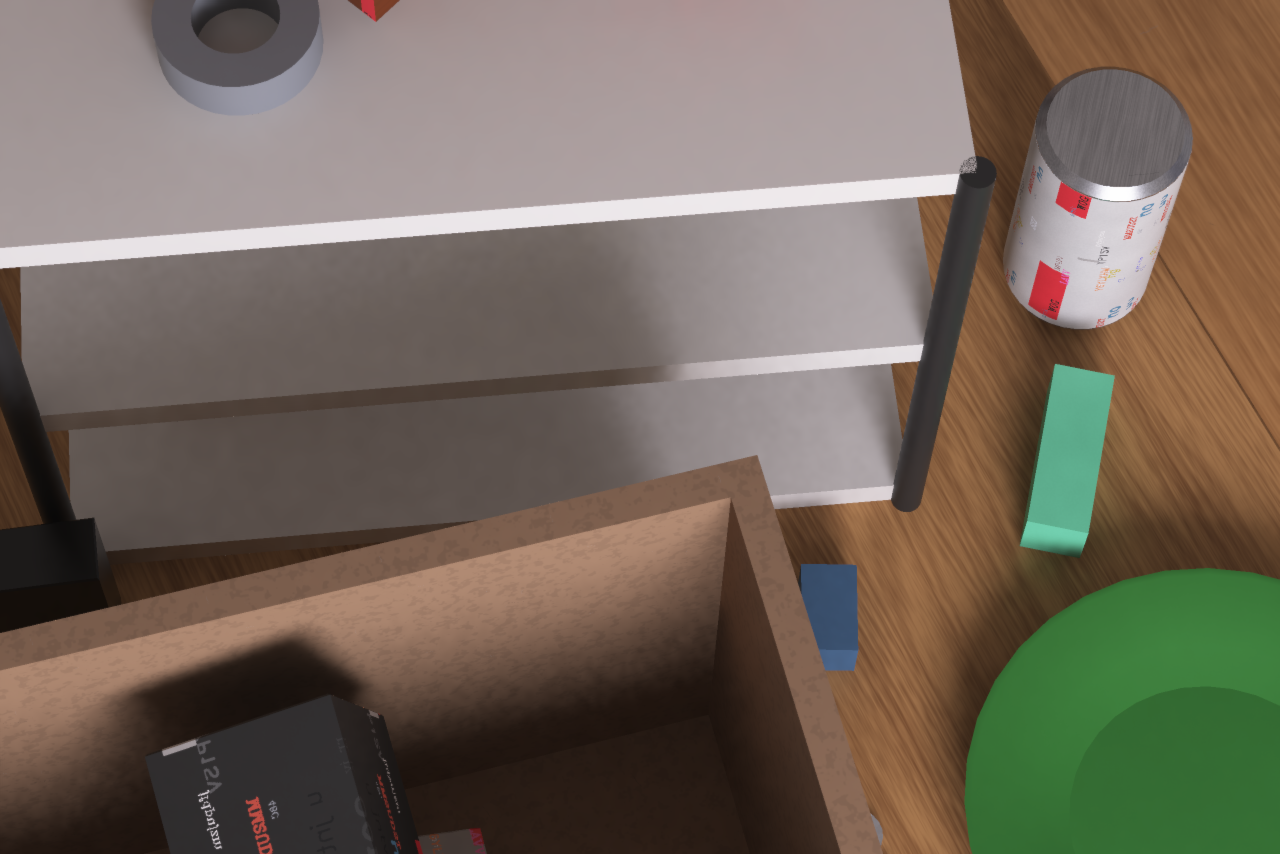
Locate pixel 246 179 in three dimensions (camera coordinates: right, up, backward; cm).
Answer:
(-14.0, 8.8, -112.2)

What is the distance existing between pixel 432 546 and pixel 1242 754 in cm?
39.5

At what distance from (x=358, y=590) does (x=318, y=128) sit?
0.166 metres

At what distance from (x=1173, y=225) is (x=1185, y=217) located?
0.036 ft

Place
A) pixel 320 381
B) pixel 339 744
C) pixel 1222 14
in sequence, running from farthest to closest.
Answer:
pixel 1222 14 → pixel 320 381 → pixel 339 744

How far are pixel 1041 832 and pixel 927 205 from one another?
0.306 meters

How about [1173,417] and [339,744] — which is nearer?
[339,744]

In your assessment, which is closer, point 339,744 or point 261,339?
point 339,744

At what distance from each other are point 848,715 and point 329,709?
29.7cm

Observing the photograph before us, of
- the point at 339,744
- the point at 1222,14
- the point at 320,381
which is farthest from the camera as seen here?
the point at 1222,14

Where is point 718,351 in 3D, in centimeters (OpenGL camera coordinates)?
(3.1, 3.0, -124.3)

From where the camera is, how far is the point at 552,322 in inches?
49.10

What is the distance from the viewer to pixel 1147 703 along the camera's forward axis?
133.2 cm

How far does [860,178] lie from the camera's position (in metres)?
1.126

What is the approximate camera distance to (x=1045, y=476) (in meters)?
1.353

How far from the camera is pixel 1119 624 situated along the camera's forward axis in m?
1.333

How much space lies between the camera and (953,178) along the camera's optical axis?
1131 millimetres

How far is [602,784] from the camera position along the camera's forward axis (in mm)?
1313

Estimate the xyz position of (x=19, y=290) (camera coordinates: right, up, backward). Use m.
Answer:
(-0.278, 0.061, -1.414)

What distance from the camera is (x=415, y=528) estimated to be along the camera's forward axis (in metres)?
1.354

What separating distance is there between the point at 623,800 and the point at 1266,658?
279mm

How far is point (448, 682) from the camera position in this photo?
1.218 m
